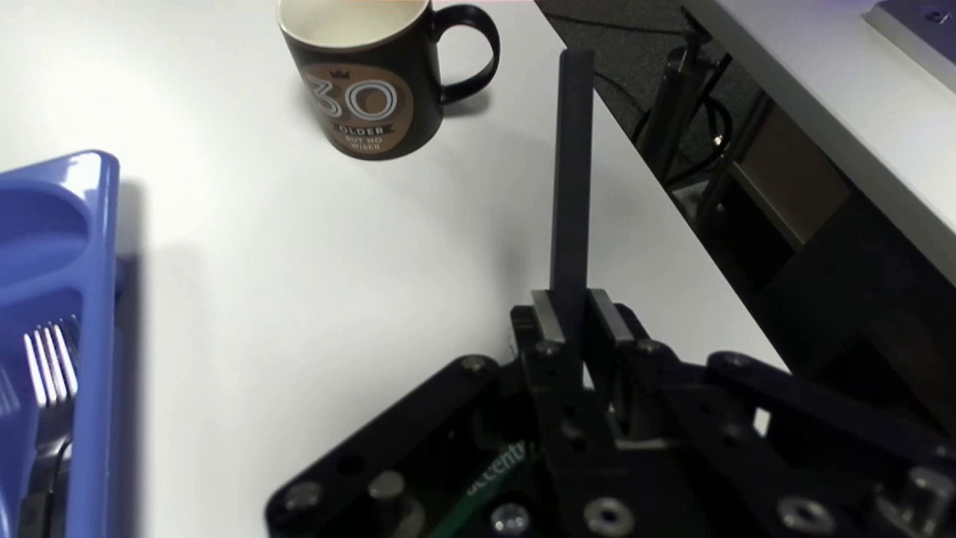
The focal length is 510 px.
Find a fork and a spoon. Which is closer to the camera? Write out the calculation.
Fork: at (53, 373), depth ≈ 26.5 cm
Spoon: at (574, 171), depth ≈ 16.5 cm
Comparison: 16.5 < 26.5
Closer: spoon
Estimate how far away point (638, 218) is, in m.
0.311
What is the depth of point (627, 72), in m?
1.460
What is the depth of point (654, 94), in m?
1.405
